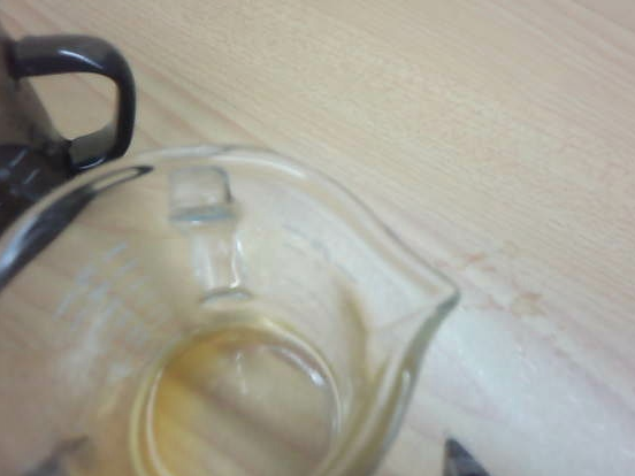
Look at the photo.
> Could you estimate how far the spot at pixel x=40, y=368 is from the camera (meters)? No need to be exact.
about 0.13 m
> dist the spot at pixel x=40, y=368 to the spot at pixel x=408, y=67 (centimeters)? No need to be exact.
about 15 cm
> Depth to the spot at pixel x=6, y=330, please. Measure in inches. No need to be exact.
about 5 in
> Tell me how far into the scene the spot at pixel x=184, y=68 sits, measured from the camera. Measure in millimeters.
about 185 mm
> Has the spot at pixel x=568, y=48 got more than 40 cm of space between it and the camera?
no
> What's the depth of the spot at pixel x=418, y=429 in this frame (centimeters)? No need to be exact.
about 12 cm
